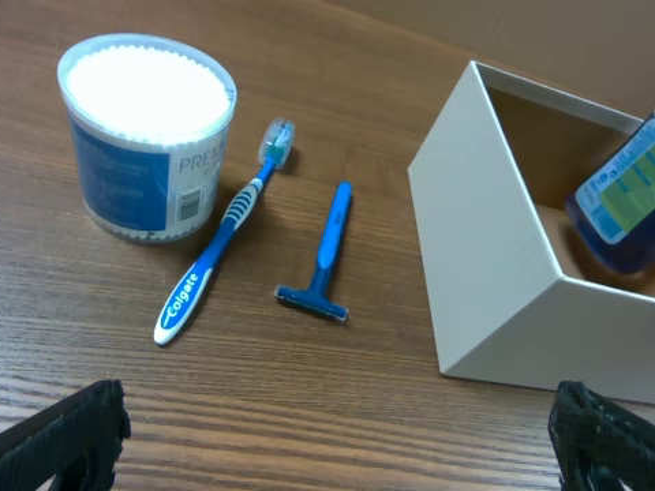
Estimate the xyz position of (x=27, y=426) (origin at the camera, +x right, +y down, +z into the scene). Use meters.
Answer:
(-0.048, 0.029, 0.072)

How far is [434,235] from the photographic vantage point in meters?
0.297

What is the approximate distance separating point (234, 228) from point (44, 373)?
0.383 feet

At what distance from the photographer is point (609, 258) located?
31.4 centimetres

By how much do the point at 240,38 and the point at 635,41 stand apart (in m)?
0.522

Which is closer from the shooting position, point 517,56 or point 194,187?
point 194,187

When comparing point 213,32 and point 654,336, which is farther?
point 213,32

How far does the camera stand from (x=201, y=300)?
239 mm

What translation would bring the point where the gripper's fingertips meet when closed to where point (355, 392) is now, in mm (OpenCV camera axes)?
(13, 43, 137)

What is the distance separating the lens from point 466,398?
0.250 m

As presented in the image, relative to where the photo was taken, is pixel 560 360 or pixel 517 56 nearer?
pixel 560 360

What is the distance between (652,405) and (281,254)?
0.889 feet

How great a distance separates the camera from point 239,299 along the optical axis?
246mm

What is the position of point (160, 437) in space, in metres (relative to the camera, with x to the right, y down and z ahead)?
(-0.072, 0.083, 0.193)

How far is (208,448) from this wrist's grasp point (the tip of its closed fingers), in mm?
127

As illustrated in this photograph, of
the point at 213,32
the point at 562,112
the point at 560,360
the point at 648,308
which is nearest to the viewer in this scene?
the point at 648,308

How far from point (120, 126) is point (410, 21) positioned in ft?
1.566

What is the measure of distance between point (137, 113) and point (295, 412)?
0.518 feet

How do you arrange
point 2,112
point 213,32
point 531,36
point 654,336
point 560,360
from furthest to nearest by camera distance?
point 531,36 → point 213,32 → point 2,112 → point 560,360 → point 654,336

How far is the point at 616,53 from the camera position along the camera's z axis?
58.8cm

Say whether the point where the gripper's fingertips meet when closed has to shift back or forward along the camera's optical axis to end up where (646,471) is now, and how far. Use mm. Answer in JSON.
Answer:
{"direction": "back", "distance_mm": 30}

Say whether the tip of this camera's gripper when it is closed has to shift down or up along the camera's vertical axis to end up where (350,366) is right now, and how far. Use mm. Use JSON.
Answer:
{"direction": "down", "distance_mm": 32}

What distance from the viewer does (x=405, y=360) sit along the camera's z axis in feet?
0.832

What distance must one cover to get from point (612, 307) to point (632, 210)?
0.138 meters

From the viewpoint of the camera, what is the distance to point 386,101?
43.2 cm

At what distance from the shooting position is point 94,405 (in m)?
0.086

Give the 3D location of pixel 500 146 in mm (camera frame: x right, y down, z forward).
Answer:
(94, -54, 239)
